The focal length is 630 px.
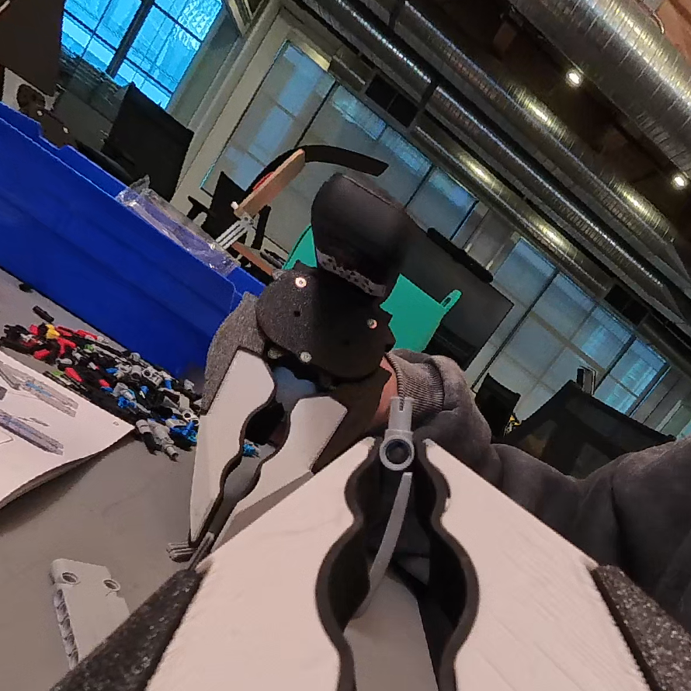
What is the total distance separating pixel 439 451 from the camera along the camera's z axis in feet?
0.404

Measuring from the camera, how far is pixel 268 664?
0.237 feet

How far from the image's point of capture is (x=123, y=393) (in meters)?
0.453

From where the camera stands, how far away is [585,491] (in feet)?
1.516

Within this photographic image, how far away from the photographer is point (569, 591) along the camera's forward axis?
0.081m

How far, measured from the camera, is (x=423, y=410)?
0.407 metres

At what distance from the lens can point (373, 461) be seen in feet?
0.395

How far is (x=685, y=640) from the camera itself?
0.071 meters

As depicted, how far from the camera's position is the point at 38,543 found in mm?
257
